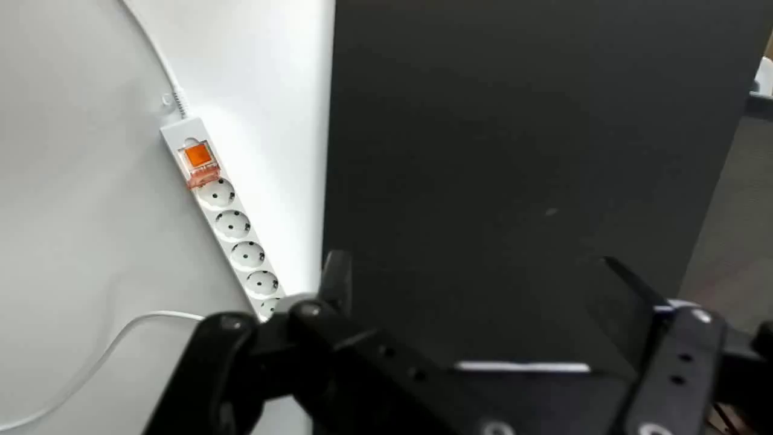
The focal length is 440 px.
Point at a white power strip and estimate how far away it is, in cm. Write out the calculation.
Location: (186, 136)
Endpoints: (209, 226), (243, 209)
Span in the image = sqrt((243 - 209)^2 + (226 - 209)^2) = 38 px
Physical span: about 4.3 cm
Depth = focal length * physical span / span in the image = 440 * 4.3 / 38 = 49.8 cm
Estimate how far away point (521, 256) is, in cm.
65.6
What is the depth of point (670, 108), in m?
0.615
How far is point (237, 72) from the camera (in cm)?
48.9
